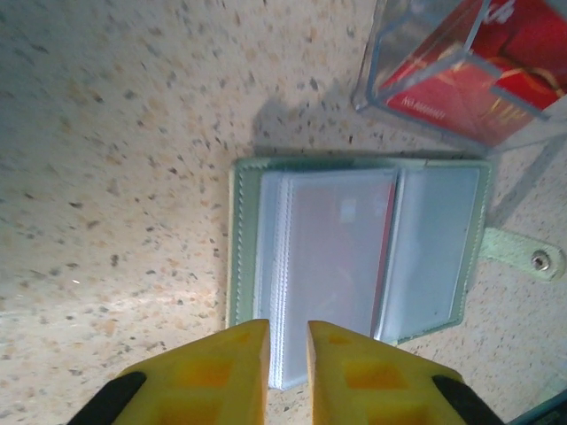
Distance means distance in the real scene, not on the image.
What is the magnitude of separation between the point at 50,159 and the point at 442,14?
14.0 cm

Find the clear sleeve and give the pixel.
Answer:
(328, 266)

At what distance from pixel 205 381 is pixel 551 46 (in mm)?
168

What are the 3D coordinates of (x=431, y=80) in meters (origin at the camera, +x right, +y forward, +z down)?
(0.055, 0.128, -0.049)

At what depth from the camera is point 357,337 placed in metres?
0.078

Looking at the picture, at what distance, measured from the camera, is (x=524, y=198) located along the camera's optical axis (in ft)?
0.765

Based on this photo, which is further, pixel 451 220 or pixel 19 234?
pixel 451 220

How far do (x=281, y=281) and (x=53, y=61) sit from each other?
4.01 inches

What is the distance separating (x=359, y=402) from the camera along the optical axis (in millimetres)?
57

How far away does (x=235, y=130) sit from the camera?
0.406 ft

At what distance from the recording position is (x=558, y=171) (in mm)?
248

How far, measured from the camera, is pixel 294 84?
131 mm

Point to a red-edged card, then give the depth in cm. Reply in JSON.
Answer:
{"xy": [384, 238], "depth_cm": 16.0}

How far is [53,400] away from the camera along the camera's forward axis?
0.116 m

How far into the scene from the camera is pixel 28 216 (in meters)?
0.100

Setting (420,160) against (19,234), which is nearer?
(19,234)

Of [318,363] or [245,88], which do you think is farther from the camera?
[245,88]

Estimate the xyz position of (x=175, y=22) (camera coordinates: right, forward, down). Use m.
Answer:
(-0.033, 0.106, -0.059)

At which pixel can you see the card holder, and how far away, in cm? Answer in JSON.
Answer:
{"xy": [354, 257], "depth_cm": 15.1}

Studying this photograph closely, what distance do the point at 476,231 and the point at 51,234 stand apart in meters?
0.209
